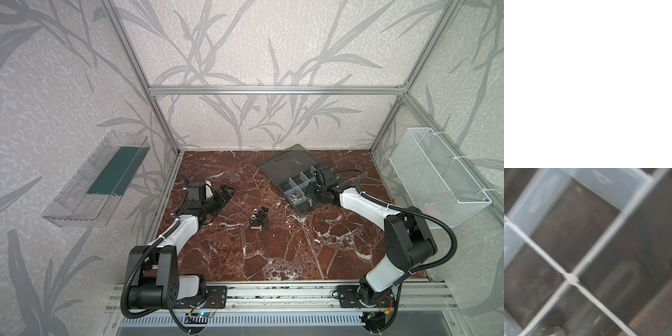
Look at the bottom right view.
Operator: At what distance from the camera does the surface at (560, 211) appear? Answer in a sentence.
Robot: Seen from the camera, the surface at (560, 211) lies at a depth of 17.8cm.
Operator: At what distance from the camera does the surface at (662, 286) appear? Answer in a sentence.
Robot: Seen from the camera, the surface at (662, 286) lies at a depth of 17.0cm.
Operator: At what distance from the camera does the surface at (532, 222) appear? Answer in a sentence.
Robot: Seen from the camera, the surface at (532, 222) lies at a depth of 15.8cm.
Operator: At what distance from the camera does the surface at (507, 228) appear? Answer in a sentence.
Robot: Seen from the camera, the surface at (507, 228) lies at a depth of 12.0cm.
Operator: At what distance from the camera does the surface at (535, 275) appear? Answer in a sentence.
Robot: Seen from the camera, the surface at (535, 275) lies at a depth of 16.7cm.
Operator: At what distance from the camera does the surface at (571, 198) appear? Answer in a sentence.
Robot: Seen from the camera, the surface at (571, 198) lies at a depth of 18.0cm.
